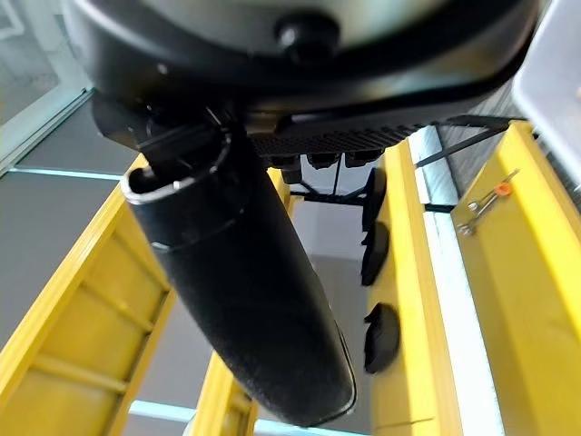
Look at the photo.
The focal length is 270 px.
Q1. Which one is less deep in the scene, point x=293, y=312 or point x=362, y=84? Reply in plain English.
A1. Between point x=362, y=84 and point x=293, y=312, the nearer to the camera turns out to be point x=362, y=84.

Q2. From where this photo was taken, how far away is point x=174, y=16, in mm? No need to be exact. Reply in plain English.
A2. The z-distance from the camera to point x=174, y=16 is 42 millimeters.

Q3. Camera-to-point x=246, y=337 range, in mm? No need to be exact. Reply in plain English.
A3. Seen from the camera, point x=246, y=337 lies at a depth of 84 millimeters.

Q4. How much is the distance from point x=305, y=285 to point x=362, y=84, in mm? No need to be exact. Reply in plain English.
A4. A string stretched from point x=305, y=285 to point x=362, y=84 would measure 56 millimeters.

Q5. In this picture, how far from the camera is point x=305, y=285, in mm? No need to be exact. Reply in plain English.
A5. The depth of point x=305, y=285 is 83 millimeters.

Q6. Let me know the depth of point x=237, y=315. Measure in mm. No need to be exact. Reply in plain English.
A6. The camera is separated from point x=237, y=315 by 80 millimeters.

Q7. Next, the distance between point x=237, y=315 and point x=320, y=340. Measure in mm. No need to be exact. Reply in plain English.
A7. Measured in 3D, the distance from point x=237, y=315 to point x=320, y=340 is 31 millimeters.

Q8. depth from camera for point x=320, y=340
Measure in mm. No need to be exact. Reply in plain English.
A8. From the lens, point x=320, y=340 is about 92 millimeters away.

